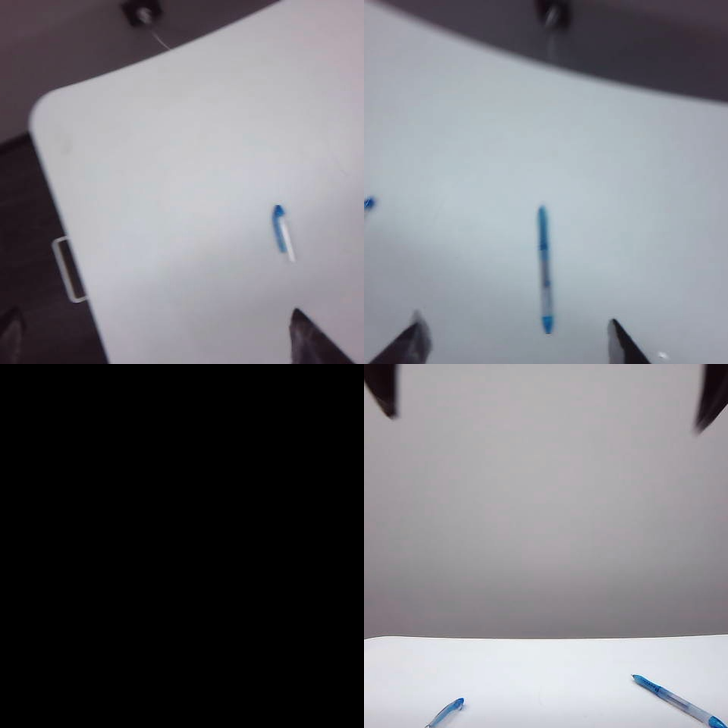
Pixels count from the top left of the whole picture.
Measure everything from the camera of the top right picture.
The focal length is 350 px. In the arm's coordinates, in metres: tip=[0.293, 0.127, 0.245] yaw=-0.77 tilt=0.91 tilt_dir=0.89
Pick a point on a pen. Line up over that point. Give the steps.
Pen: at (543, 271)
Where the gripper would land: (576, 321)
Error right in the picture ≈ -0.035 m
Error up in the picture ≈ 0.050 m
Picture right, in the arm's axes = (cos(yaw), sin(yaw)) = (cos(-0.77), sin(-0.77)) = (0.718, -0.696)
Picture up, in the arm's axes = (-sin(yaw), cos(yaw)) = (0.696, 0.718)
Move = error right · picture right + error up · picture up = -0.035 · (0.718, -0.696) + 0.050 · (0.696, 0.718) = (0.010, 0.060) m
Goal = tip + move = (0.293, 0.127) + (0.010, 0.060) = (0.303, 0.187) m
Distance to move = √(0.010² + 0.060²) = 0.061 m
Already lined up (within 0.02 m)? 0.061 ≥ 0.02, so no
